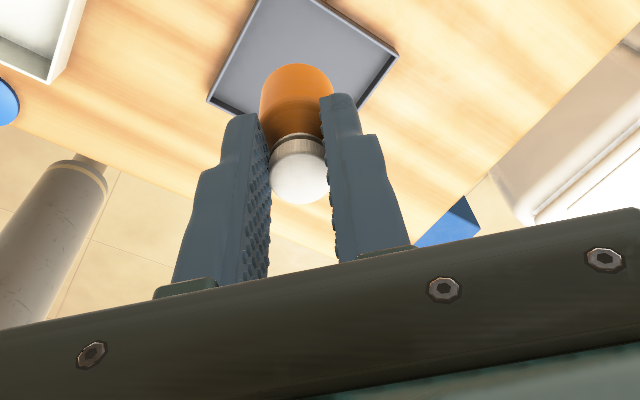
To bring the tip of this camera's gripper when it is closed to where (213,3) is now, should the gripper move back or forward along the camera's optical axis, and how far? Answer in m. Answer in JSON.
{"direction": "forward", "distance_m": 0.203}

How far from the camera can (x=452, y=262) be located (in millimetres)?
63

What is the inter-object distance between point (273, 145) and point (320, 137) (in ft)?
0.05

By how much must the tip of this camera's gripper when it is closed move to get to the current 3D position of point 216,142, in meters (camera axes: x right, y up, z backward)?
(-0.091, 0.032, -0.281)

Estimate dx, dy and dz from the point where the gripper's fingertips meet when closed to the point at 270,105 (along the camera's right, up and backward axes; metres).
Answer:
(-0.009, 0.009, -0.003)

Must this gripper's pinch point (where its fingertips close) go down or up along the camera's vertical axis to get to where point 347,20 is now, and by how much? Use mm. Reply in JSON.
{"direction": "up", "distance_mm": 118}

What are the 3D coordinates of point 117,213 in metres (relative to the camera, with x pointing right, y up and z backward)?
(-0.659, -0.044, -1.463)

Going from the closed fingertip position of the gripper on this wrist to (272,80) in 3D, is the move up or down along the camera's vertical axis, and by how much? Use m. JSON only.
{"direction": "up", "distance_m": 0.022}

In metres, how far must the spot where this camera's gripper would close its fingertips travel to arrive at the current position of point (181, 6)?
0.26

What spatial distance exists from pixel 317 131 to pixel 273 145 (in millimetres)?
16

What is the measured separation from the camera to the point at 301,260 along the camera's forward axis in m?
1.65

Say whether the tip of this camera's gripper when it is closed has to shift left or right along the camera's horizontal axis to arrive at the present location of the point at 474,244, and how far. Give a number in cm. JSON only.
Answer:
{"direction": "right", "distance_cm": 3.1}

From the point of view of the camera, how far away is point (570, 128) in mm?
1152

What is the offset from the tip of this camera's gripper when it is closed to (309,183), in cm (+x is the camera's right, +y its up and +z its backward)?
(0.5, -1.8, 1.1)

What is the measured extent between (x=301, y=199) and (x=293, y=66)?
0.06 metres

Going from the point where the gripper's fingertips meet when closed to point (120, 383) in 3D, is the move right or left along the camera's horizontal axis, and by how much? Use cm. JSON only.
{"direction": "left", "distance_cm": 1.8}

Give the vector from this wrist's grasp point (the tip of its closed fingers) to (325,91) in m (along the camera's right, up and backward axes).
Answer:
(0.010, 0.016, -0.013)

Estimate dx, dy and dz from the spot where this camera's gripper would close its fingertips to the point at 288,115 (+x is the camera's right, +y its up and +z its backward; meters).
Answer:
(-0.002, 0.005, 0.002)

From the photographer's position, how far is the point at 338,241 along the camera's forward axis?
0.297 ft

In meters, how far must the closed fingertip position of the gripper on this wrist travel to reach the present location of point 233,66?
0.26
